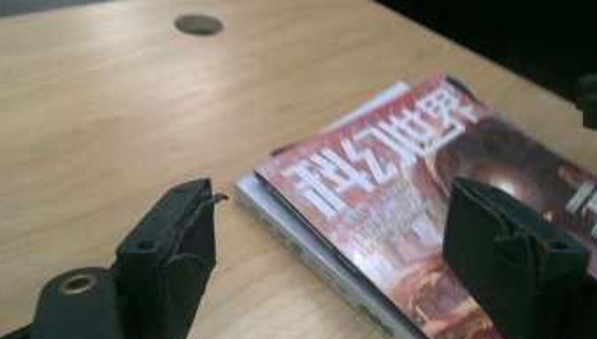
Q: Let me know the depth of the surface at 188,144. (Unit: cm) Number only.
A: 26.8
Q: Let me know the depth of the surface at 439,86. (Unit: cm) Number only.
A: 30.6
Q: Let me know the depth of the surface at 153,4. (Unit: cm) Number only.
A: 41.3
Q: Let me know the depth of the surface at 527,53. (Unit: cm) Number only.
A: 97.7
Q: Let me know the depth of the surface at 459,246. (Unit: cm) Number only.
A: 9.4
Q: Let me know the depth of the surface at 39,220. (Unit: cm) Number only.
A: 20.6
